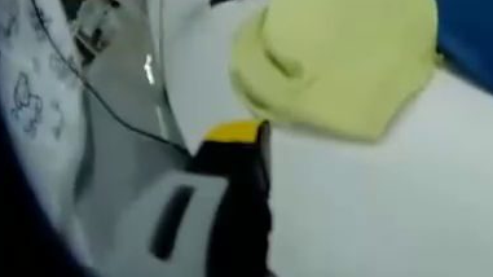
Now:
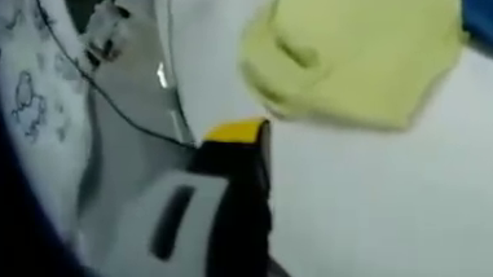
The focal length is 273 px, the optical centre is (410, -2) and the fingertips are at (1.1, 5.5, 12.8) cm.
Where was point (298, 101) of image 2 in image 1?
[282, 110]
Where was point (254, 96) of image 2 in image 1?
[242, 103]
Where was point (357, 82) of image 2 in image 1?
[336, 96]
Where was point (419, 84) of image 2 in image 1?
[394, 101]
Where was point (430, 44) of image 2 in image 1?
[406, 63]
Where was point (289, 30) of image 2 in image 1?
[276, 40]
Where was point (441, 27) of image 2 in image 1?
[419, 47]
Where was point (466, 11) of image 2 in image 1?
[441, 33]
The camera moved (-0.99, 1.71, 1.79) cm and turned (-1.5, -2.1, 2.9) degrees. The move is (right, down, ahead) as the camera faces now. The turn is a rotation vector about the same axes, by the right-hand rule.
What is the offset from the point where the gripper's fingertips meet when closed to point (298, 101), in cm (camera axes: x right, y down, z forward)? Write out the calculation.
Match in image 1: (282, 110)
Lens distortion: too large to triangulate
Depth by eye ≈ 25.1 cm
Right of the camera ≈ -11.6 cm
Down from the camera ≈ 10.6 cm
Offset = (right, down, depth) - fingertips = (-11.6, 10.6, 25.1) - (1.1, 5.5, 12.8) = (-12.7, 5.1, 12.3) cm
Would the fingertips close on that exact spot? no
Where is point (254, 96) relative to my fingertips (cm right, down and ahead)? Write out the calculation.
Match in image 1: (242, 103)
Lens distortion: too large to triangulate
Depth by eye ≈ 28.2 cm
Right of the camera ≈ -19.2 cm
Down from the camera ≈ 12.1 cm
Offset = (right, down, depth) - fingertips = (-19.2, 12.1, 28.2) - (1.1, 5.5, 12.8) = (-20.3, 6.6, 15.4) cm
Would the fingertips close on that exact spot? no
